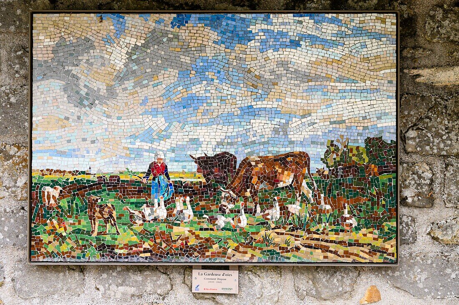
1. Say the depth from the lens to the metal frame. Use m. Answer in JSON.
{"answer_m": 1.30}
